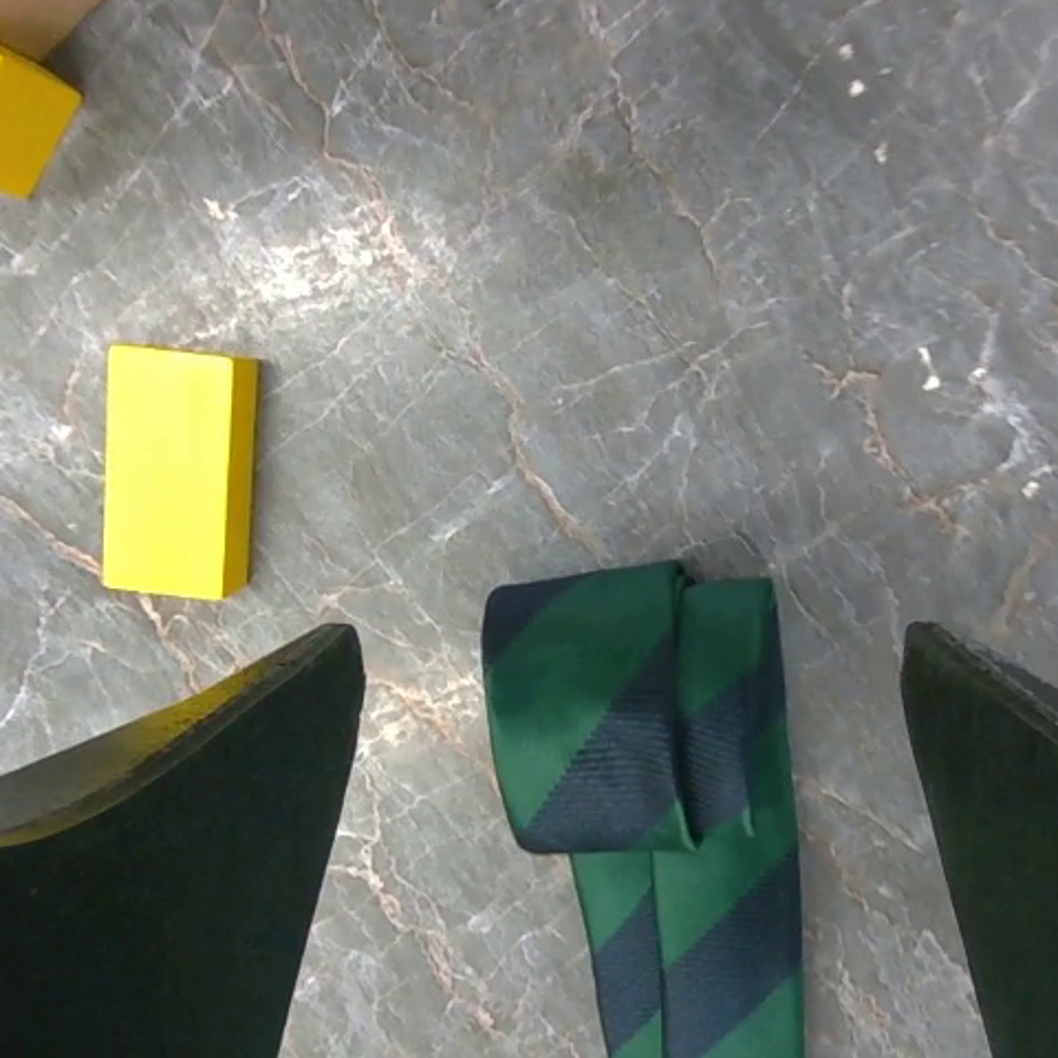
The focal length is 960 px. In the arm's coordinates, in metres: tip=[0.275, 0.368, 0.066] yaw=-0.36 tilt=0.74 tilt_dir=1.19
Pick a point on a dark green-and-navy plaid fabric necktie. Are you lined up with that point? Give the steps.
Dark green-and-navy plaid fabric necktie: pixel (629, 651)
Spot straight below the gripper: (630, 597)
Gap right in the picture ≈ -0.001 m
Gap up in the picture ≈ -0.009 m
Picture right, in the arm's axes = (cos(yaw), sin(yaw)) = (cos(-0.36), sin(-0.36)) = (0.936, -0.352)
Picture up, in the arm's axes = (-sin(yaw), cos(yaw)) = (0.352, 0.936)
Move = gap right · picture right + gap up · picture up = -0.001 · (0.936, -0.352) + (-0.009) · (0.352, 0.936) = (-0.004, -0.008) m
Goal = tip + move = (0.275, 0.368) + (-0.004, -0.008) = (0.271, 0.360) m
Distance to move = √((-0.004)² + (-0.008)²) = 0.009 m
Lined up (within 0.02 m)? 0.009 < 0.02, so yes
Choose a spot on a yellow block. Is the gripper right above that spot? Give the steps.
Yellow block: pixel (181, 395)
Spot straight below the gripper: (630, 597)
Gap right in the picture ≈ -0.089 m
Gap up in the picture ≈ 0.038 m
Picture right, in the arm's axes = (cos(yaw), sin(yaw)) = (cos(-0.36), sin(-0.36)) = (0.936, -0.352)
Picture up, in the arm's axes = (-sin(yaw), cos(yaw)) = (0.352, 0.936)
Move = gap right · picture right + gap up · picture up = -0.089 · (0.936, -0.352) + 0.038 · (0.352, 0.936) = (-0.070, 0.067) m
Goal = tip + move = (0.275, 0.368) + (-0.070, 0.067) = (0.205, 0.435) m
Distance to move = √((-0.070)² + 0.067²) = 0.097 m
Lined up (within 0.02 m)? 0.097 ≥ 0.02, so no
